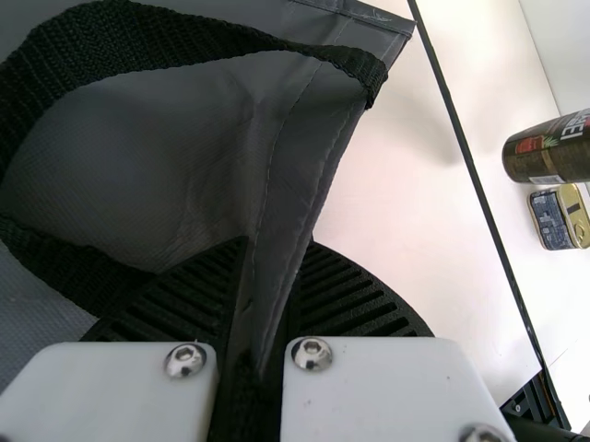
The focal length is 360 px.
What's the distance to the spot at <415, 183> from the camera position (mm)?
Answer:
~439 millimetres
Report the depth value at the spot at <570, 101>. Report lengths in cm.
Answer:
~64.1 centimetres
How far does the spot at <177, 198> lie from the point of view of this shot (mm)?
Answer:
~220 millimetres
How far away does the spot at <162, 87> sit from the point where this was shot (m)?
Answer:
~0.211 metres
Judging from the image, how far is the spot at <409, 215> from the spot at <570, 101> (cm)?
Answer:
~46.7 centimetres
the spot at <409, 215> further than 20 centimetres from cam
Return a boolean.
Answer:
true
